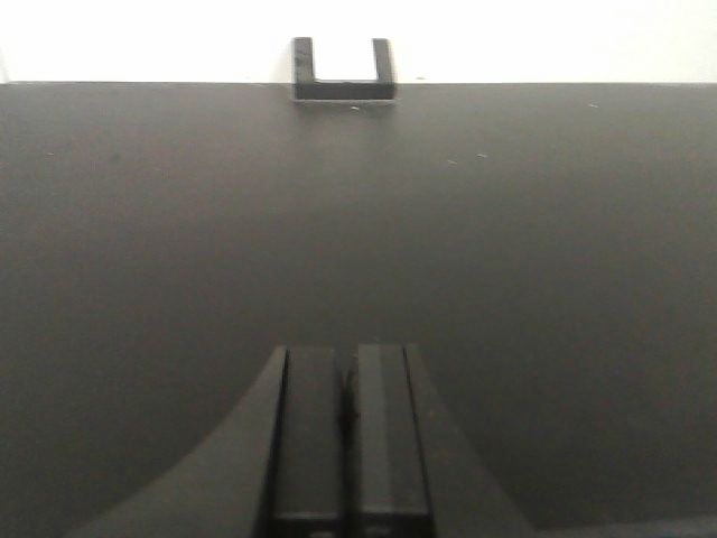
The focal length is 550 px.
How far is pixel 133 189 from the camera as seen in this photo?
523mm

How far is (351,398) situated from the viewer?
9.8 centimetres

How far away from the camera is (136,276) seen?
1.316ft

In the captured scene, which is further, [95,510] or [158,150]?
[158,150]

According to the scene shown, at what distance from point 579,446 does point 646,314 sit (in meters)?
0.140

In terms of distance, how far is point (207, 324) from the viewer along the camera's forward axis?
355 millimetres

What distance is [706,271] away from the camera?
42.5 cm

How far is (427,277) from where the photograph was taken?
409 millimetres

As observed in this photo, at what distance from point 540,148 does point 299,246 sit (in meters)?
0.353

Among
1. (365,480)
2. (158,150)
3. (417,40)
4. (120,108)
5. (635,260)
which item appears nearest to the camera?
(365,480)

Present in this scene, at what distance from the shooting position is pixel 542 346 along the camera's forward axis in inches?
13.62

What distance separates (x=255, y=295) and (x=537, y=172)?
0.352m

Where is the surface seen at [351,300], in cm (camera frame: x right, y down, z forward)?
(0.4, 3.9, 38.2)

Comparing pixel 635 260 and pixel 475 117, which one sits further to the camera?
pixel 475 117

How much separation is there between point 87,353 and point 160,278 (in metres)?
0.083

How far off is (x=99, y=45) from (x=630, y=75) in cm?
82.9

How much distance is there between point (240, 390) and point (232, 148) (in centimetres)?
37.6

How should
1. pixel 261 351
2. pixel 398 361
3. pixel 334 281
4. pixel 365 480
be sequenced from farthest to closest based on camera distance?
pixel 334 281 > pixel 261 351 > pixel 398 361 > pixel 365 480

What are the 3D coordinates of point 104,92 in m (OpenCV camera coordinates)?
(-0.339, -0.215, 0.782)

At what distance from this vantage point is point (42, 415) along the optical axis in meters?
0.288

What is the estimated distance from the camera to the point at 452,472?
7.9 centimetres

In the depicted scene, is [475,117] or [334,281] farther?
[475,117]

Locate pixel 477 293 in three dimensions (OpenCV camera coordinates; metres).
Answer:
(0.094, 0.034, 0.394)
